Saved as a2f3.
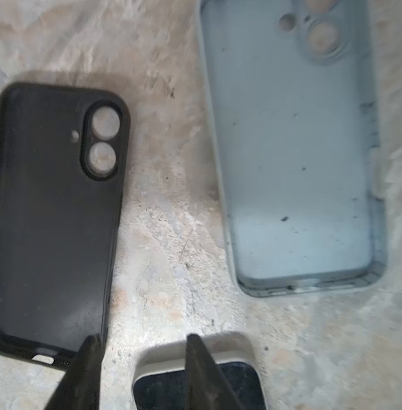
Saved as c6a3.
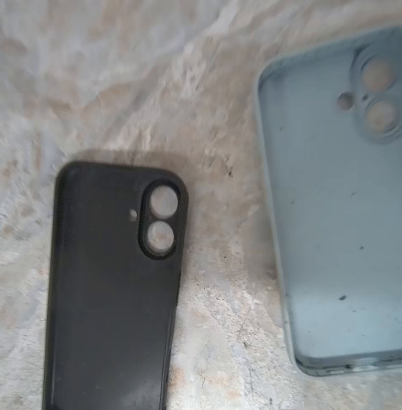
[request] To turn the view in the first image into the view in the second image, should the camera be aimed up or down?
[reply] Up.
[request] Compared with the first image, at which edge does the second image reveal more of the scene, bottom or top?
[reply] Top.
